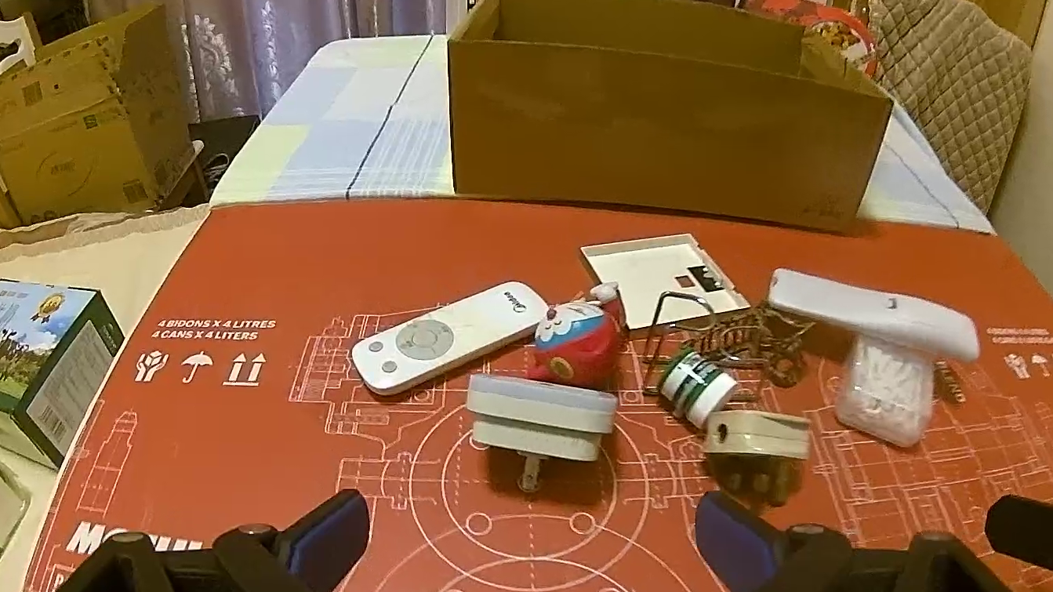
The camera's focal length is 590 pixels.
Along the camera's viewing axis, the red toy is 11.3 in out.
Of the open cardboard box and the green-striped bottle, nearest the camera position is the green-striped bottle.
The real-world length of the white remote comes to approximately 4.6 in.
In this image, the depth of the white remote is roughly 12.5 in.
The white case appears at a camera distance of 12.2 in.
